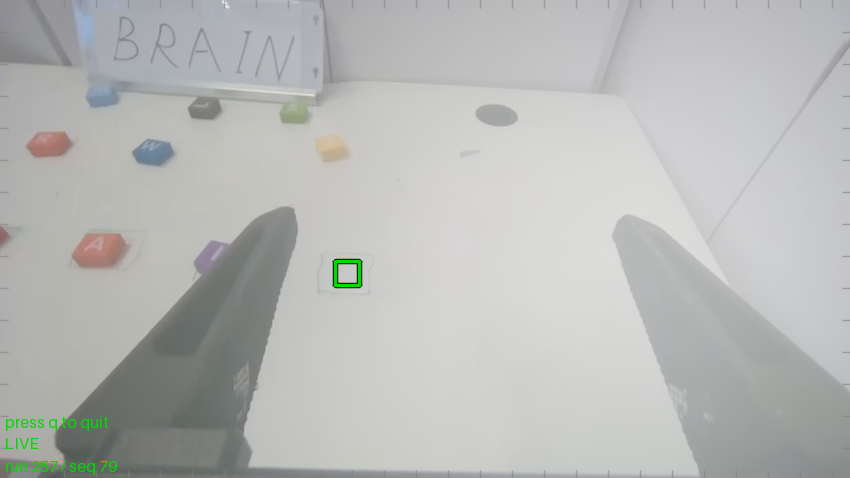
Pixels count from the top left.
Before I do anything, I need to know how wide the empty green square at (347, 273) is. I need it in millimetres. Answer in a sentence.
Width-wise, the empty green square at (347, 273) comes in at 48 millimetres.
